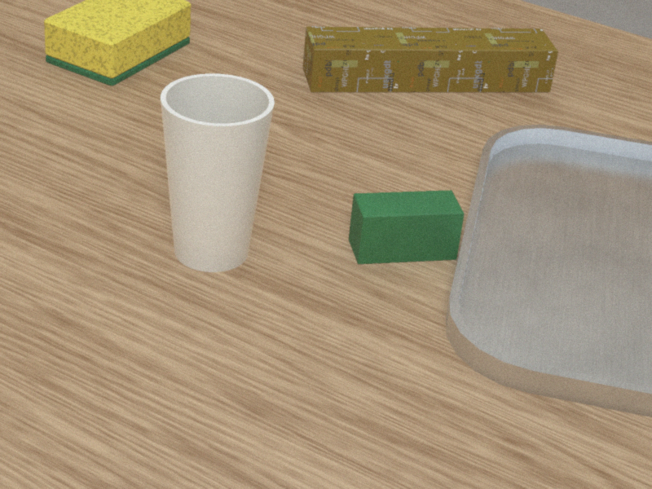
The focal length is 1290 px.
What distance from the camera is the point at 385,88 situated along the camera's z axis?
3.336 feet

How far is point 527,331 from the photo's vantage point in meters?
0.764

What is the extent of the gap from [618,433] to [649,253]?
18.5 centimetres

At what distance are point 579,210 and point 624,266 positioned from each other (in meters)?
0.068

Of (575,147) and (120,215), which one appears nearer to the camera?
(120,215)

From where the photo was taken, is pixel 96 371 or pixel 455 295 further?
pixel 455 295

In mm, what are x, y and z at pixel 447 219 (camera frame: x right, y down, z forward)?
(76, -16, 807)

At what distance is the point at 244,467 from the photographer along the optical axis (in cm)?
65.3

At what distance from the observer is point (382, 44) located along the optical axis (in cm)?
100.5

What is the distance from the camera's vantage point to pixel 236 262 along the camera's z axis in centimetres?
79.8

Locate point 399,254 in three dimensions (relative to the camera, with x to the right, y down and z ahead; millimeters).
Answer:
(47, 6, 815)

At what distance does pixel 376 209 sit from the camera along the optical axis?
2.627 ft

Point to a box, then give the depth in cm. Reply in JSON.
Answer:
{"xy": [405, 226], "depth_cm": 80.4}

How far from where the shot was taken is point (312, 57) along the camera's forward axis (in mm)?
996

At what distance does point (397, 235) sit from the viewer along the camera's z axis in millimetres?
806

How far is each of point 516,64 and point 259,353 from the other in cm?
40.5

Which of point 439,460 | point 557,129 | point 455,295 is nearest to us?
point 439,460

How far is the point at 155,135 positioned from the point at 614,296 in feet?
1.138
